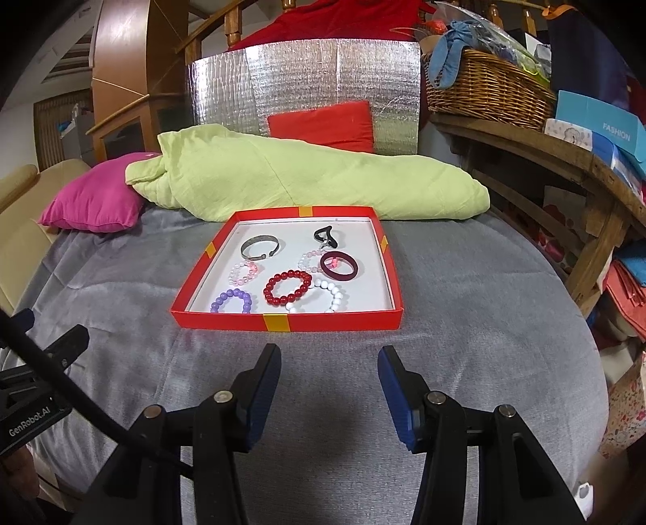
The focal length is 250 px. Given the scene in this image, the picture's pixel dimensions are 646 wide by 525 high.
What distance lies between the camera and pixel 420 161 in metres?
0.470

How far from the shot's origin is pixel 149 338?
9.92 inches

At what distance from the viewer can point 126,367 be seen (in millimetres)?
214

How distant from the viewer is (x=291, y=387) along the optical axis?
0.688 ft

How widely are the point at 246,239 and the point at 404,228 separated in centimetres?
28.9

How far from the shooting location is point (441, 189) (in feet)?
1.388

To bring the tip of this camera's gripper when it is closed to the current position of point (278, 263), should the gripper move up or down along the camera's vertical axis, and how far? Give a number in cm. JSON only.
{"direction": "up", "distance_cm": 6.7}

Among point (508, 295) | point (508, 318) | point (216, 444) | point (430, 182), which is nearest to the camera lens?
point (216, 444)

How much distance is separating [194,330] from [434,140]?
3.708 ft

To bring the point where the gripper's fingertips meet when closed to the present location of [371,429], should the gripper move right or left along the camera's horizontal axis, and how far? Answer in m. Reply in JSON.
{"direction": "right", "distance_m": 0.035}

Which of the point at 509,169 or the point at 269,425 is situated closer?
the point at 269,425

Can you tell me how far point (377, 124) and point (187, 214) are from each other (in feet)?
2.599

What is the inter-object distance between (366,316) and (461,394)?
124 millimetres

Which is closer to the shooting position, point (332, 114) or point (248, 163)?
point (248, 163)

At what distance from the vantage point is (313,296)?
11.63 inches

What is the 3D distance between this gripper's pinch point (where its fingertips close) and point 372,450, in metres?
0.108

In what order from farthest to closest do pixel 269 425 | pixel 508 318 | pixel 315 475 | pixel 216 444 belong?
pixel 508 318 > pixel 269 425 > pixel 315 475 > pixel 216 444

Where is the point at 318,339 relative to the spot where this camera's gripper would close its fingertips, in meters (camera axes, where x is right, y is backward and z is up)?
(-0.010, -0.123, -0.020)

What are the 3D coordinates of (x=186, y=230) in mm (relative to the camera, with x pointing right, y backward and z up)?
(-313, -477, 119)

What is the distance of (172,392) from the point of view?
0.200 meters

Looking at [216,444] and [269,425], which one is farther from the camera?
[269,425]

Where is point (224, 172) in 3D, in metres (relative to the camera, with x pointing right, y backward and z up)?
(-0.211, -0.440, 0.229)

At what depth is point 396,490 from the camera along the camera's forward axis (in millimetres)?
137

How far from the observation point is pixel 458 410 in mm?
66

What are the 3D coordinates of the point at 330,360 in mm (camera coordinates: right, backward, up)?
(3, -231, -73)

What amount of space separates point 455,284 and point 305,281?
0.207 metres

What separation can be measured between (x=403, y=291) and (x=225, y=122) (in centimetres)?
104.9
